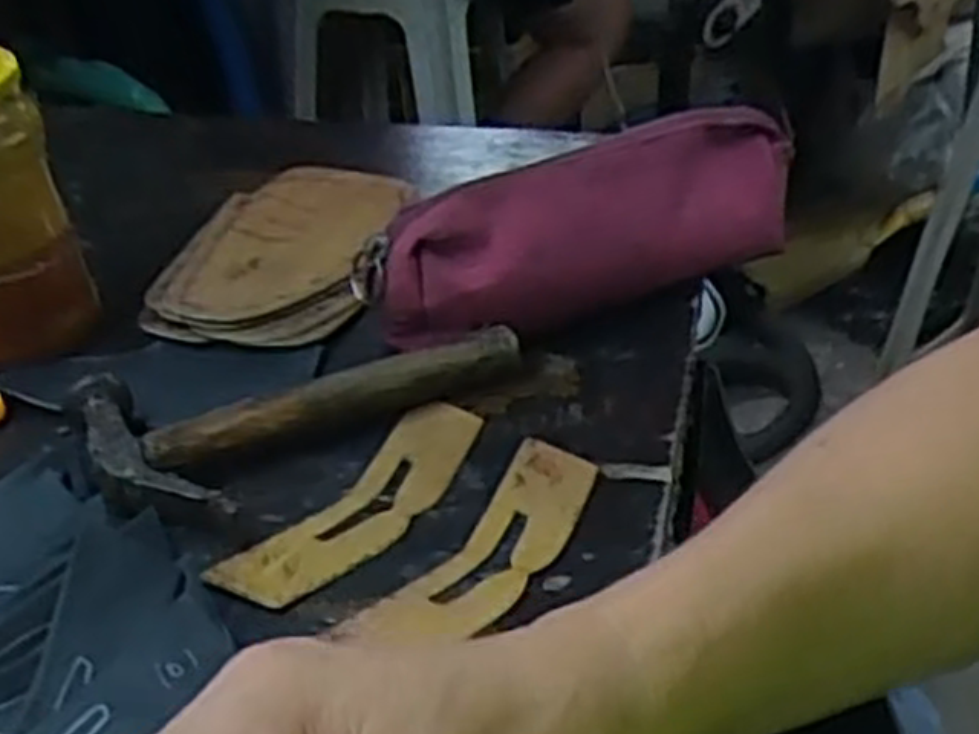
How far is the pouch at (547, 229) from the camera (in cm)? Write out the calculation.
Edge pixels: (366, 299), (791, 154)
True size ~ 21.2 cm
Apparent size = sqrt((791 - 366)**2 + (299 - 154)**2) = 449 px
Focal length ~ 1160 px
Depth = focal length * true size / apparent size = 1160 * 21.2 / 449 = 54.8 cm
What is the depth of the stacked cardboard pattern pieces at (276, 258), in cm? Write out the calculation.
Edge pixels: (142, 328), (413, 189)
True size ~ 16.1 cm
Apparent size = sqrt((413 - 142)**2 + (328 - 189)**2) = 305 px
Depth = focal length * true size / apparent size = 1160 * 16.1 / 305 = 61.2 cm
